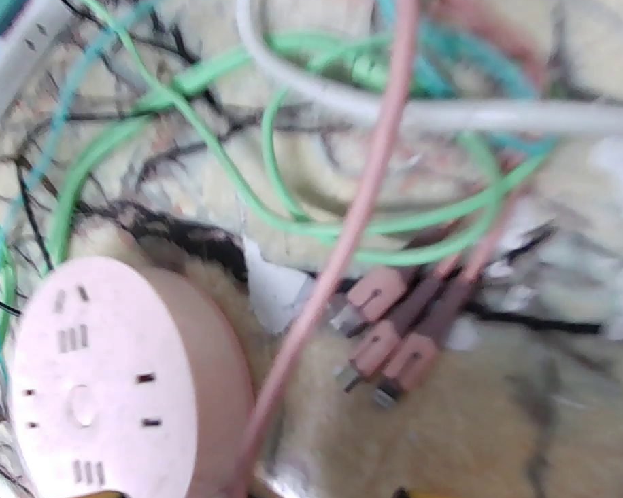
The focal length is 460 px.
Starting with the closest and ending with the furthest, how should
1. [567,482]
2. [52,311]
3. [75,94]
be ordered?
[567,482], [52,311], [75,94]

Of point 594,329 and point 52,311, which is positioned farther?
point 52,311

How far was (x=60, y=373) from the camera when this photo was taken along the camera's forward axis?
13.2cm

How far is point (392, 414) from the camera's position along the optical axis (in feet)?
0.378

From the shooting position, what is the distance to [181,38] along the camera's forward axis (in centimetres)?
18.3

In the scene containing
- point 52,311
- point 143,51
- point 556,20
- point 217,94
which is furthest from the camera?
point 143,51

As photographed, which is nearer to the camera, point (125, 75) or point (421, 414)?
point (421, 414)

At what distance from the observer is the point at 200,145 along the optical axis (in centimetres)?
16.3

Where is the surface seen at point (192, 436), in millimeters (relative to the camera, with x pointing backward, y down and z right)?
(-106, 48, -29)

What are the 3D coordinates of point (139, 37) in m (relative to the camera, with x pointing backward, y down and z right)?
(-0.198, -0.107, -0.084)

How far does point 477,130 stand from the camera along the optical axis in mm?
89

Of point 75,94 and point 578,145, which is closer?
point 578,145

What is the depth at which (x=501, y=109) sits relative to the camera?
0.083m

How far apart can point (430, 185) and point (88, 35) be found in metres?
0.220

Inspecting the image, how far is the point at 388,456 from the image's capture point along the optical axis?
11.3cm

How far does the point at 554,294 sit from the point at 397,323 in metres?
0.043

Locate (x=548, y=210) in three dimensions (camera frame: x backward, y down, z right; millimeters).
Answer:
(-108, -10, 63)

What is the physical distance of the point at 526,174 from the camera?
105 mm

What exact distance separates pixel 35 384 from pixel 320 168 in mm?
126

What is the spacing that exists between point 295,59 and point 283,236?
2.54 inches

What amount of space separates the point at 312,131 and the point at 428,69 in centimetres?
4.3

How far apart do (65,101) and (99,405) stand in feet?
0.583

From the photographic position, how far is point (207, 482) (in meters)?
0.110
